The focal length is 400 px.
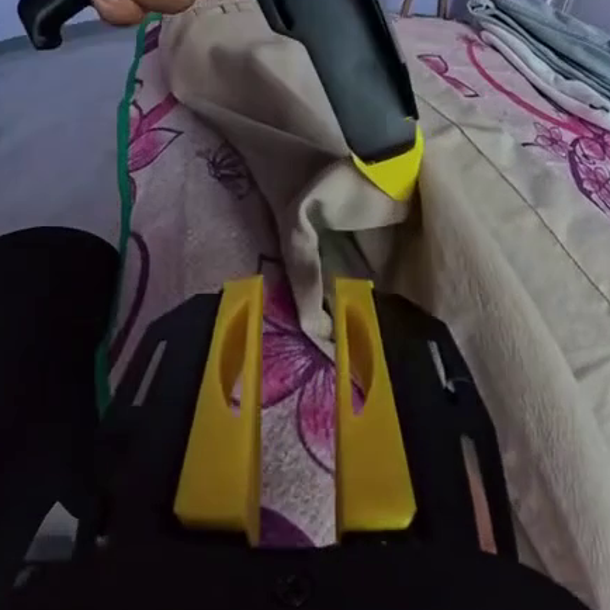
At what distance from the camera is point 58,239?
11.52 inches

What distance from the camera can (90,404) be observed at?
0.751 feet

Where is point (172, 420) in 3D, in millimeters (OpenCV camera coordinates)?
(-27, 23, 75)

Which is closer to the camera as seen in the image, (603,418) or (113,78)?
(603,418)

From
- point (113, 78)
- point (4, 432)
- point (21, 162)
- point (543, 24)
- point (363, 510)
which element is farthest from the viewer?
point (113, 78)

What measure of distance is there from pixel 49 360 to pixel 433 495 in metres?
0.26

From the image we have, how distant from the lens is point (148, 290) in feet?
0.86

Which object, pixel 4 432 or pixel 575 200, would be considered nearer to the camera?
pixel 4 432

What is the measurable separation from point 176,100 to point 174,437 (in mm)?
376

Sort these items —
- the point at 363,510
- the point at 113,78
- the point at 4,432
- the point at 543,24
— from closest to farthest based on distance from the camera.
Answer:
1. the point at 363,510
2. the point at 4,432
3. the point at 543,24
4. the point at 113,78

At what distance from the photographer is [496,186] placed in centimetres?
28.5

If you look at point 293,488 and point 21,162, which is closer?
point 293,488

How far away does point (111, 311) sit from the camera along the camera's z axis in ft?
0.89

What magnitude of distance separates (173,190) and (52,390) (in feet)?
0.57

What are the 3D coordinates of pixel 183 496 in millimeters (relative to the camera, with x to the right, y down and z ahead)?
(-21, 34, 63)

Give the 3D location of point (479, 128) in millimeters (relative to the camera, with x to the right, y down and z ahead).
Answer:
(154, -153, 306)

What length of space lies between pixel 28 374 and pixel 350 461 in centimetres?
24.2

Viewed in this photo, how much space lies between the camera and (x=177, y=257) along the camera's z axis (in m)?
0.27

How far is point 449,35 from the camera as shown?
20.55 inches

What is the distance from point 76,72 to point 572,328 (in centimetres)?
206.5

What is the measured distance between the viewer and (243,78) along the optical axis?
0.32 meters

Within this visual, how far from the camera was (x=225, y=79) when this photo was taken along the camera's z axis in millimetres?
327

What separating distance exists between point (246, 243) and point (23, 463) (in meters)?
0.20
